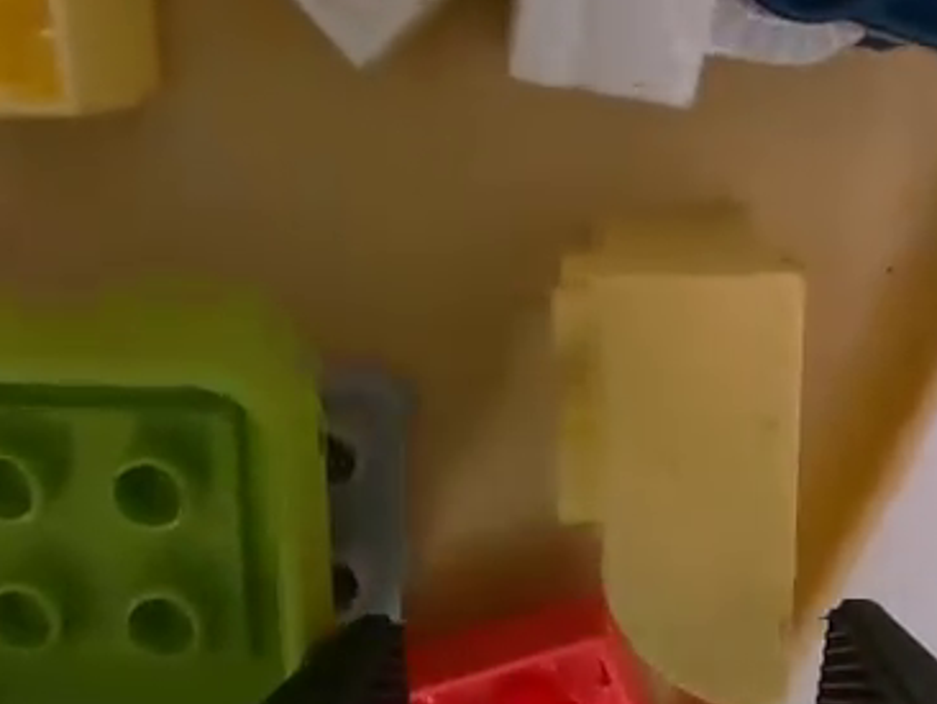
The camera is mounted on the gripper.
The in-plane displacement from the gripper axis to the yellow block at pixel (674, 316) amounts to 5 mm right and 30 mm up.
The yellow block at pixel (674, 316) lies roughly 34 mm from the fingertips.
